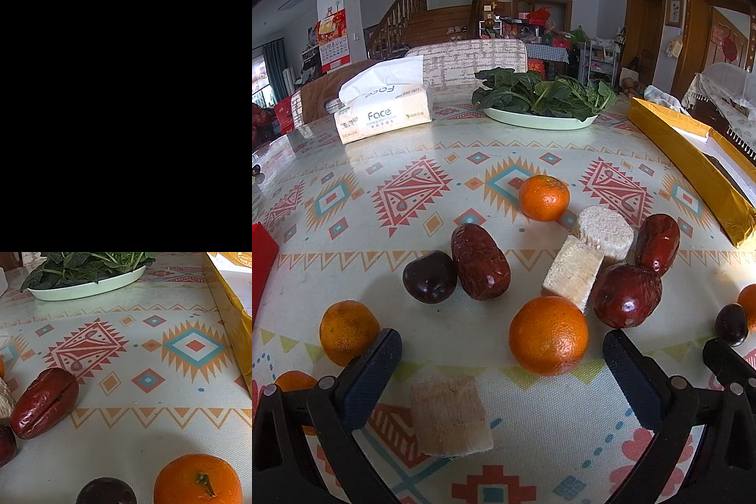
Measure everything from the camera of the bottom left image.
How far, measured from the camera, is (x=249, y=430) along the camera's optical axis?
0.135 metres

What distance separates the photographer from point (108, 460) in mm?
132

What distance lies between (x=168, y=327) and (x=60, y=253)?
0.201m

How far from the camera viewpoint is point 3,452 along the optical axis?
5.11 inches

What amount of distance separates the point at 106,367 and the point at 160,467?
94 mm

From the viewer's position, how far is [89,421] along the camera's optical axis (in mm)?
156

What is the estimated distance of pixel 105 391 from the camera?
176 millimetres

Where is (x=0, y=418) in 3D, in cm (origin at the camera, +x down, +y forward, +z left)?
(2.1, 15.2, 8.1)

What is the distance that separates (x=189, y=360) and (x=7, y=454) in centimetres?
13.9

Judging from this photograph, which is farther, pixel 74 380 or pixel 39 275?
pixel 39 275

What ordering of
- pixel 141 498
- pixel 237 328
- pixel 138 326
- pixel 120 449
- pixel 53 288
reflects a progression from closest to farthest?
pixel 141 498 < pixel 120 449 < pixel 237 328 < pixel 138 326 < pixel 53 288

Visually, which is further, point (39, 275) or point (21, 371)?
point (39, 275)

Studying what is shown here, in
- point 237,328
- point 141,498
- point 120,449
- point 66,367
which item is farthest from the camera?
point 66,367

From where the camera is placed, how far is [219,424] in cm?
14.2

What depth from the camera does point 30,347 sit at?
0.241 metres

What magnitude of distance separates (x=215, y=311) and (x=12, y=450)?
0.738 feet

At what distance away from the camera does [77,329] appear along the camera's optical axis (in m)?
0.251

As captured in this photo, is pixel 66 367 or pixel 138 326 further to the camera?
pixel 138 326

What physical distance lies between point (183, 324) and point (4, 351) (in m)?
0.176

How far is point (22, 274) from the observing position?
51.1cm

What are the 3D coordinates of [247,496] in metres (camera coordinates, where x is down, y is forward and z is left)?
(0.055, 0.105, -0.058)

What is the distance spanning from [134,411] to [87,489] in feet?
0.217

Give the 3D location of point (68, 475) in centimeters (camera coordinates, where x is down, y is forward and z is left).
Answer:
(5.0, 12.9, 3.1)
